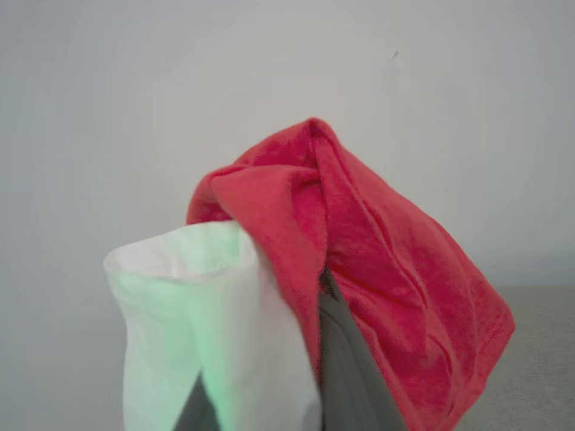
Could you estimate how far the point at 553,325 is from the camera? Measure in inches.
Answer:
14.1 inches
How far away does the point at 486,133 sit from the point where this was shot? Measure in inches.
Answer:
15.3 inches
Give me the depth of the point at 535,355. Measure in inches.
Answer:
13.3 inches
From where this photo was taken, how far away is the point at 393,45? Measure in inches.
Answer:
13.6 inches
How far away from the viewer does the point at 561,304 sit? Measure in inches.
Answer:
14.8 inches
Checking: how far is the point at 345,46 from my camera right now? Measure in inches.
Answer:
13.8 inches
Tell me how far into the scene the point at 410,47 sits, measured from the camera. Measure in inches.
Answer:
13.5 inches
